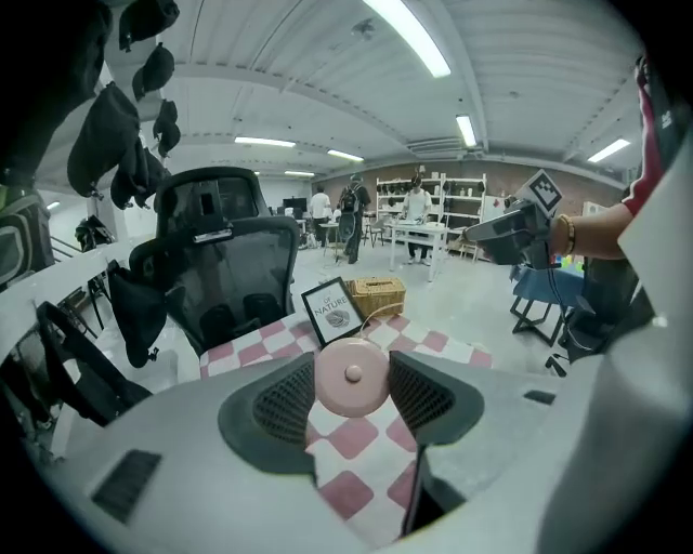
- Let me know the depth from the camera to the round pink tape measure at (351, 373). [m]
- Around 0.103 m.
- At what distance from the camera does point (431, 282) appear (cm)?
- Around 230.1 cm.
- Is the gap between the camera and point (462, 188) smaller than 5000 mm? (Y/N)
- Y.
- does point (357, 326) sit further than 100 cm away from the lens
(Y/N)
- N.
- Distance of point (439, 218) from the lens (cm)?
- Around 368.9 cm.
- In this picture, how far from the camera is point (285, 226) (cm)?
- Around 48.0 cm.
